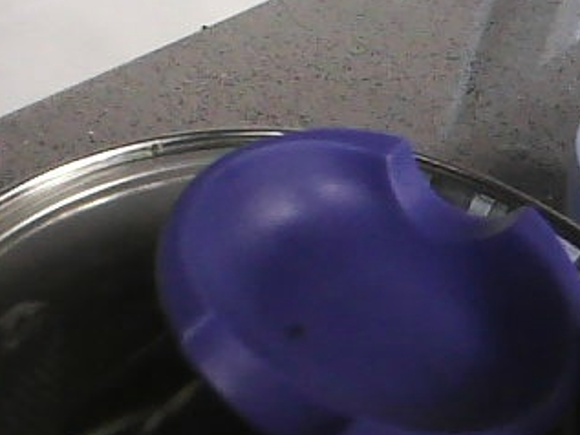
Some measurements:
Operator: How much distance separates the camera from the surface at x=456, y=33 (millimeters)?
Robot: 551 millimeters
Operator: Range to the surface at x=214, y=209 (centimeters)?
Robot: 13.8 centimeters
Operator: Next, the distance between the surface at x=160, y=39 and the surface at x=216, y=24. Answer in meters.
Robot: 0.038 meters
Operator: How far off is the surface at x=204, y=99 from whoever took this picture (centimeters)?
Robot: 46.4 centimeters
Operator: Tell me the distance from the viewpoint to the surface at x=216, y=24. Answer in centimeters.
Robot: 51.6 centimeters
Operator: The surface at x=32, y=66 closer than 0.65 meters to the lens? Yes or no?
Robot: Yes
